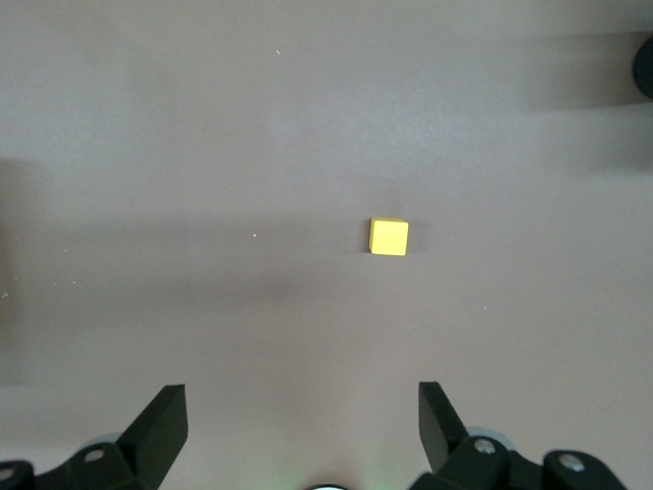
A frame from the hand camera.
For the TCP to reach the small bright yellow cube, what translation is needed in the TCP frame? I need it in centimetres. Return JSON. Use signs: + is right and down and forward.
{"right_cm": 10.2, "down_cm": -3.0, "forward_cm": 41.6}
